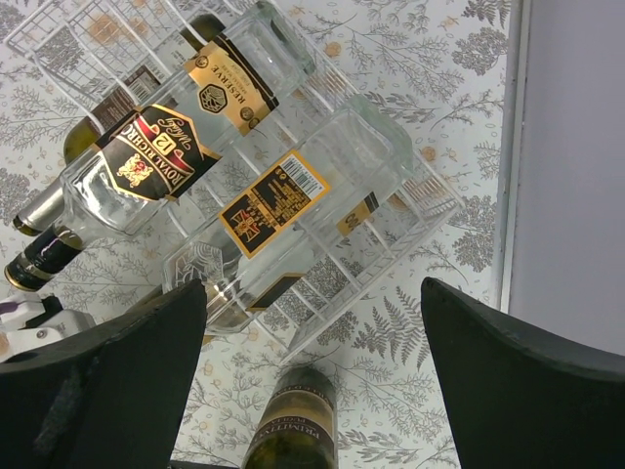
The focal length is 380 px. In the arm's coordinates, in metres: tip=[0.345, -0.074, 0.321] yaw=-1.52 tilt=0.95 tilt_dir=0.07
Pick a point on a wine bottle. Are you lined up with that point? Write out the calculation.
Wine bottle: pixel (296, 432)
Going straight down, the gripper lands at: (323, 275)
Offset right in the picture ≈ -0.019 m
Offset up in the picture ≈ -0.114 m
Picture right, in the arm's axes = (cos(yaw), sin(yaw)) = (cos(-1.52), sin(-1.52)) = (0.051, -0.999)
Picture up, in the arm's axes = (-sin(yaw), cos(yaw)) = (0.999, 0.051)
Move = offset right × picture right + offset up × picture up = -0.019 × (0.051, -0.999) + (-0.114) × (0.999, 0.051) = (-0.115, 0.013) m
Target = tip + move = (0.345, -0.074) + (-0.115, 0.013) = (0.230, -0.061) m
Distance to move = √((-0.115)² + 0.013²) = 0.116 m
Lined up (within 0.02 m)? 0.116 ≥ 0.02, so no
